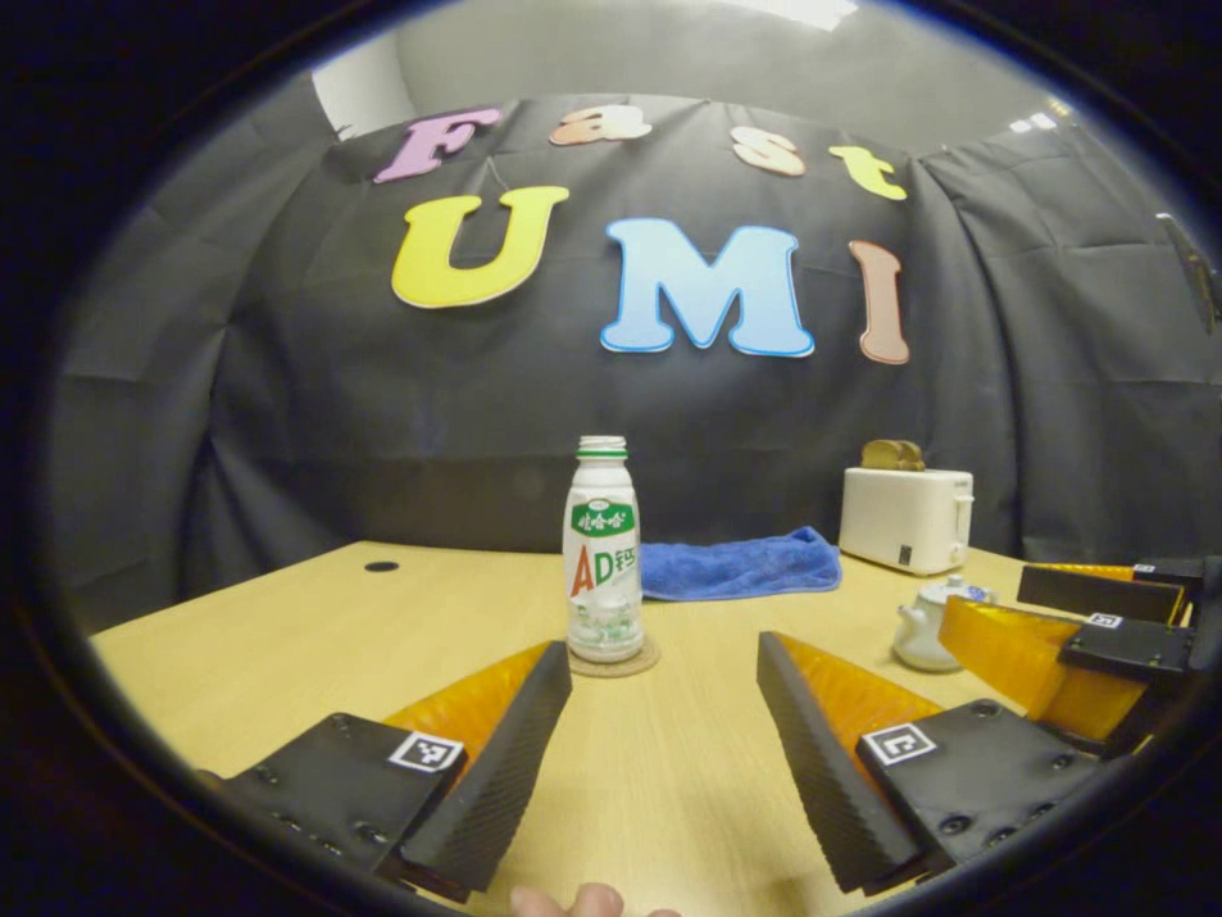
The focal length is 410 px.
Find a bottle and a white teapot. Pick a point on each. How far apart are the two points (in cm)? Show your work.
Bottle: at (600, 511), depth ~ 32.2 cm
White teapot: at (920, 649), depth ~ 26.5 cm
Gap across the image ~ 30.5 cm
Depth gap = 32.2 - 26.5 = 5.7 cm
Distance = sqrt(gap across the image**2 + depth gap**2) = sqrt(30.5**2 + 5.7**2) = 31.0 cm
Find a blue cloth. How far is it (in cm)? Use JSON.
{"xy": [787, 562], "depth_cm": 55.9}
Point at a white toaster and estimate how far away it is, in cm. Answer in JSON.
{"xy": [908, 508], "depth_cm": 54.0}
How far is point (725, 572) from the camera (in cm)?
53.6
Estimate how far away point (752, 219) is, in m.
0.682
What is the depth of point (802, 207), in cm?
69.5
